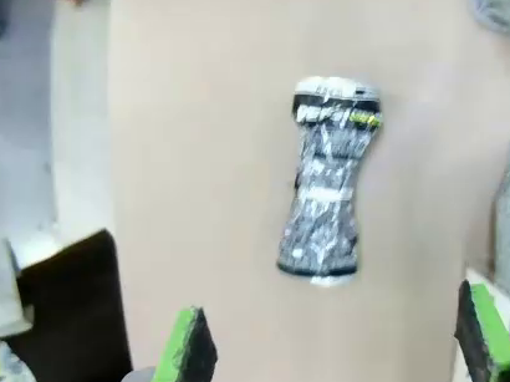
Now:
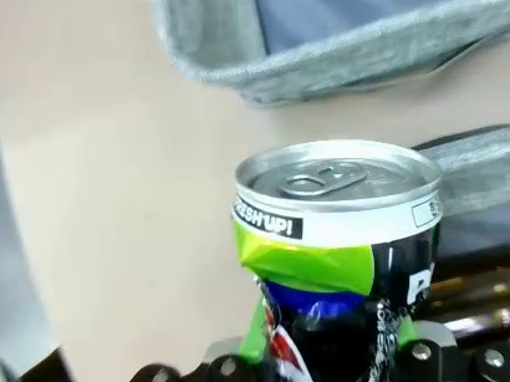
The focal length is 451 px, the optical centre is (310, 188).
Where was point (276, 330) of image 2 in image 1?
moved
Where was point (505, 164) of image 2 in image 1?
out of view
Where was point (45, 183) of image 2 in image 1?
[170, 40]
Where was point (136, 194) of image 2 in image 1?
[303, 78]
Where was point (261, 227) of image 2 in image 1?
moved
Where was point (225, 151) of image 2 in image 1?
[435, 60]
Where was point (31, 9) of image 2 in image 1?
out of view
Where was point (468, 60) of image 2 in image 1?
out of view
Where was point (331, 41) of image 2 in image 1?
out of view
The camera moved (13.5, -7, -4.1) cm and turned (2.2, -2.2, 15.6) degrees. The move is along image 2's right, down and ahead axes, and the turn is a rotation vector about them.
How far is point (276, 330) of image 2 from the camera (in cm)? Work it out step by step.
Same point in image 1: it moved, so can't triangulate
Depth by eye: about 11.5 cm
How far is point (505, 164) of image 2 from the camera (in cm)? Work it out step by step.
Same point in image 1: out of view, so can't triangulate
Depth by eye: about 26.8 cm
